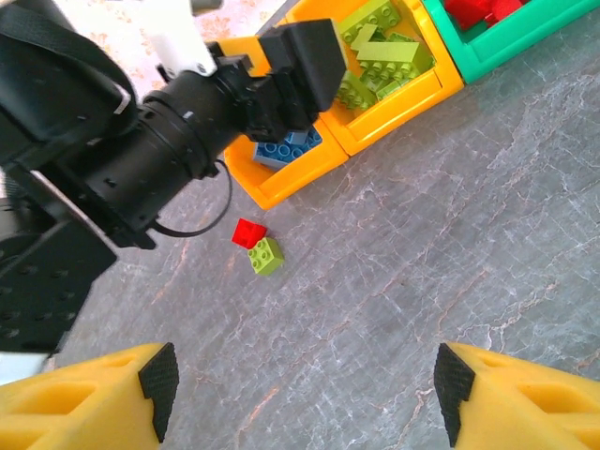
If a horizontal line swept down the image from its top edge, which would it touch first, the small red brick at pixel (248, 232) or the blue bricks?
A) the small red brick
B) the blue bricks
B
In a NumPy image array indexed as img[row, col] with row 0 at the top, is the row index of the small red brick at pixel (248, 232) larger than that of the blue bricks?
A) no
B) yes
B
